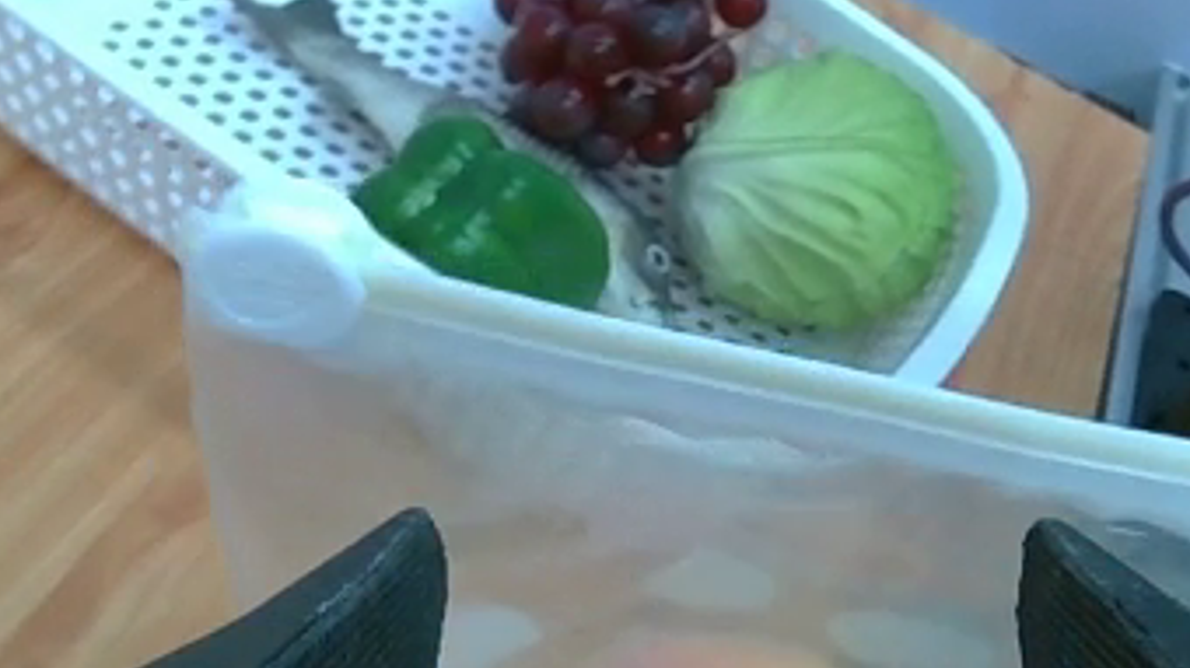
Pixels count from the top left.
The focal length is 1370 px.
Which side edge of the image does the glossy green pepper at 488,208 fail to be nearer to than the pale cabbage, right or left?
A. right B. left
A

To pass between the glossy green pepper at 488,208 and the pale cabbage without going around either, which side of the pale cabbage should the fingers skim past, right or left?
A. right B. left
B

